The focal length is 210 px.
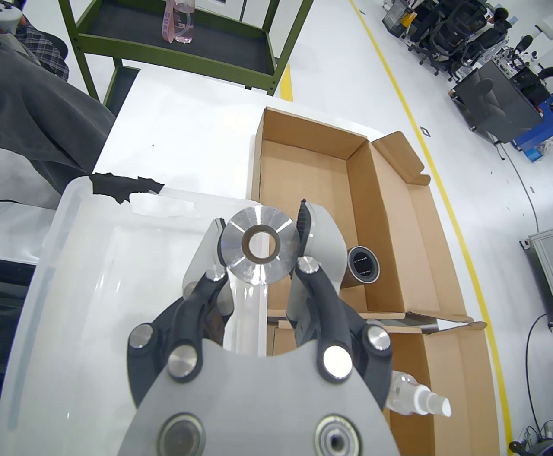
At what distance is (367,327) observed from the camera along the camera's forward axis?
7.2cm

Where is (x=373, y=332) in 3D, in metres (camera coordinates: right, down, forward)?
(0.037, 0.039, 0.070)

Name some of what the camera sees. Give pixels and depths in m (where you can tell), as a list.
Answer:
- dark bearing [362, 267]: 0.288 m
- shiny metal ring [236, 249]

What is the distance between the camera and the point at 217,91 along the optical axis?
417mm

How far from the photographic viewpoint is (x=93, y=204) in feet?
0.727

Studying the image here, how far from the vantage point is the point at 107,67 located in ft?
3.395

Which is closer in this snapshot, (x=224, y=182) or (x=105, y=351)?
(x=105, y=351)

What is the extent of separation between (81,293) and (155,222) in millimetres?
115

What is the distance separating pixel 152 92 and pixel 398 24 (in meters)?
4.450

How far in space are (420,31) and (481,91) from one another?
1.413 metres

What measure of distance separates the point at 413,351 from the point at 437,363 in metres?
0.044

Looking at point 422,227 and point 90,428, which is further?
point 422,227

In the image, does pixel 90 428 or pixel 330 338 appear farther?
pixel 90 428

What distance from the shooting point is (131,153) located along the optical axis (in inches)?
12.46

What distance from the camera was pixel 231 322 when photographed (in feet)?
0.881

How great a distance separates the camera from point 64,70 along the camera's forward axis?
19.72 inches

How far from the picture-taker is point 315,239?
0.102 metres

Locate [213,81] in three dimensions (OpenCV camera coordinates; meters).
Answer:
(-0.117, -0.294, 0.424)
